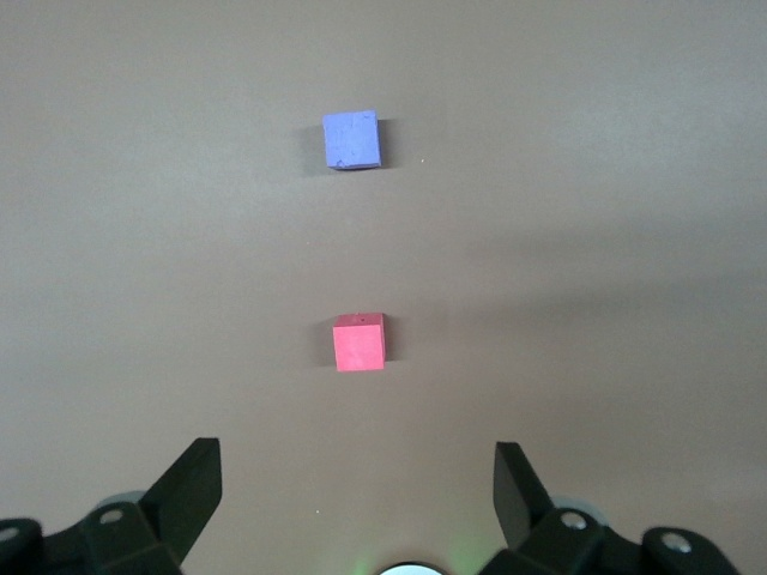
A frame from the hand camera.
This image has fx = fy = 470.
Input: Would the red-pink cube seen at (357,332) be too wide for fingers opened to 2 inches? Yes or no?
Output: Yes
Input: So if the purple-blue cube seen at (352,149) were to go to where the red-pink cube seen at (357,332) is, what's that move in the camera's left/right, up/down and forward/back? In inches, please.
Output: 0.1 inches right, 8.5 inches down, 1.7 inches forward
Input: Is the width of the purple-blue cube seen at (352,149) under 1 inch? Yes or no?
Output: No
